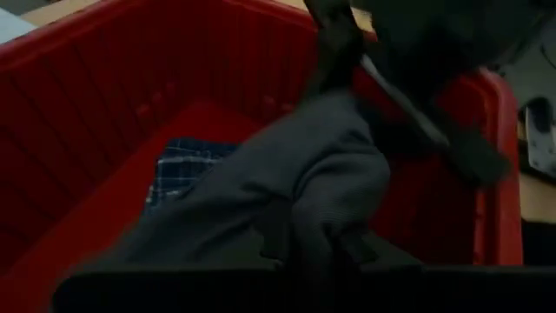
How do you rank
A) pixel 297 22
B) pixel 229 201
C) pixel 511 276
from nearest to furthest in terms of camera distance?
pixel 511 276
pixel 229 201
pixel 297 22

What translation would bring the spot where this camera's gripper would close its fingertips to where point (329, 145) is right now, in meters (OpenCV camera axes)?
(0.012, -0.025, 0.015)

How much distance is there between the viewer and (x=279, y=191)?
0.114m

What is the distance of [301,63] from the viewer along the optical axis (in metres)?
0.327

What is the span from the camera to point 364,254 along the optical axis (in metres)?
0.062

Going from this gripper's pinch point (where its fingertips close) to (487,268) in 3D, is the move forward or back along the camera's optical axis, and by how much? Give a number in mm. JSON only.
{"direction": "back", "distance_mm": 74}

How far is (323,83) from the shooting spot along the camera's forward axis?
0.684 ft

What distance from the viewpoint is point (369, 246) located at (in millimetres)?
66

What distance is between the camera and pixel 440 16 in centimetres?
11.7

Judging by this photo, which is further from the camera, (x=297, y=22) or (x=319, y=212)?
(x=297, y=22)

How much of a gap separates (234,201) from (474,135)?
0.133m

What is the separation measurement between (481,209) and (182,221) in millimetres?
160

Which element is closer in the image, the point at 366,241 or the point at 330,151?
the point at 366,241

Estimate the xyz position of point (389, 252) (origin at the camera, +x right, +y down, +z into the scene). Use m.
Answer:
(0.025, 0.021, 0.063)

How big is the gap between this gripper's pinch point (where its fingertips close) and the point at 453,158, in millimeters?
95

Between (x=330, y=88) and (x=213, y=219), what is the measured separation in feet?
0.476

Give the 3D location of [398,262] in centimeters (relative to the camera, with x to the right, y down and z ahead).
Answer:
(2.5, 2.1, 5.8)

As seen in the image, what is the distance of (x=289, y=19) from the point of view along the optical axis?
0.988ft

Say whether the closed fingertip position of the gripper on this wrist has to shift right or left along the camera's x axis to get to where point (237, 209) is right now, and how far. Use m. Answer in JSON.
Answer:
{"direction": "left", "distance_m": 0.028}

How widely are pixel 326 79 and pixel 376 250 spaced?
163 millimetres

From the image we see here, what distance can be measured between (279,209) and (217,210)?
0.036 metres

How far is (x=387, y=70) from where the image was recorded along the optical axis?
0.183 metres

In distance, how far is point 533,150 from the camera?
0.509 metres

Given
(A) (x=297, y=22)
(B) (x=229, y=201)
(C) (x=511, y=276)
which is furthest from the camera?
(A) (x=297, y=22)

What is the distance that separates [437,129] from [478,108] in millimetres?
106

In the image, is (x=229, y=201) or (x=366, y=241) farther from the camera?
(x=229, y=201)

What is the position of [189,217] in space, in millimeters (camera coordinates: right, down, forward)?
(-37, 24, 115)
